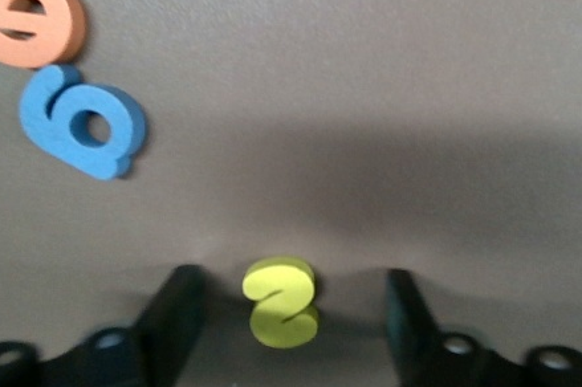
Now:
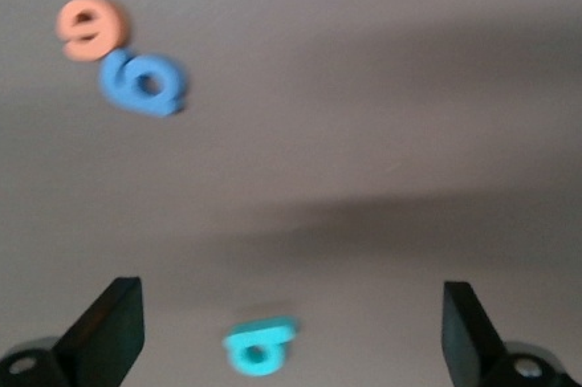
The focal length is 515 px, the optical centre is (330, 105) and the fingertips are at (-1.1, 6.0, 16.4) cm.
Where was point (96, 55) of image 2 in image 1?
[26, 62]
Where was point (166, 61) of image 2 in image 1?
[128, 101]
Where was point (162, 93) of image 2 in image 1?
[108, 145]
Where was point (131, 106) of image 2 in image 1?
[55, 151]
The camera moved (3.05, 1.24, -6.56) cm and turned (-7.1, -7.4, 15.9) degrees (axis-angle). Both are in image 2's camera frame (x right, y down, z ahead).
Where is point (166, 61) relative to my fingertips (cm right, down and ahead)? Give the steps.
Match in image 1: (128, 101)
Lens distortion: small
Without the rotation = (128, 101) rotated by (7.1, 7.4, -15.9) degrees = (198, 84)
Parallax in x = 198 - 166 = 32 px
Pixels from centre = 198 - 330 = -132 px
Depth = (focal length * move right - pixels from centre * move ahead) / parallax = (515 * 3.05 - (-132) * (-6.56)) / 32 = (1570.75 - 865.92) / 32 = 704.83 / 32 = 22.0 cm
Right of the camera = (x - centre x) * depth / focal length = (166 - 330) * 22.0 / 515 = -7.0 cm
Down from the camera = (y - centre y) * depth / focal length = (61 - 105) * 22.0 / 515 = -1.9 cm
From the fingertips = (right, down, depth) - fingertips = (-7.0, -1.9, 22.0) - (-1.1, 6.0, 16.4) = (-5.9, -7.9, 5.6) cm
Between the fingers? no
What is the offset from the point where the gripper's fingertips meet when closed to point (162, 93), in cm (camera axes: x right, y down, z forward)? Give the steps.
Match in image 1: (108, 145)
Lens distortion: small
Without the rotation = (108, 145) rotated by (7.1, 7.4, -15.9) degrees = (193, 129)
Parallax in y = 129 - 93 = 36 px
Pixels from centre = 129 - 105 = 24 px
Depth = (focal length * move down - pixels from centre * move ahead) / parallax = (515 * 1.24 - 24 * (-6.56)) / 36 = (638.6 - (-157.44)) / 36 = 796.04 / 36 = 22.1 cm
Right of the camera = (x - centre x) * depth / focal length = (162 - 330) * 22.1 / 515 = -7.2 cm
Down from the camera = (y - centre y) * depth / focal length = (93 - 105) * 22.1 / 515 = -0.5 cm
From the fingertips = (right, down, depth) - fingertips = (-7.2, -0.5, 22.1) - (-1.1, 6.0, 16.4) = (-6.1, -6.5, 5.7) cm
Between the fingers? no
